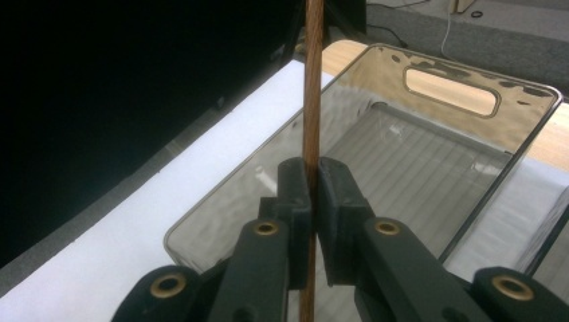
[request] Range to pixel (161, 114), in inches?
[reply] 42.0 in
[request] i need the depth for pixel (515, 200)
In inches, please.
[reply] 9.1 in
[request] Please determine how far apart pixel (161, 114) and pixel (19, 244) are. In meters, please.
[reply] 0.713 m
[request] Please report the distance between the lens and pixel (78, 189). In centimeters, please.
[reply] 106.7 cm
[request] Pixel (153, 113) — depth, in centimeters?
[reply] 104.5 cm
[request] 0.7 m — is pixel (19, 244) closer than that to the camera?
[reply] no
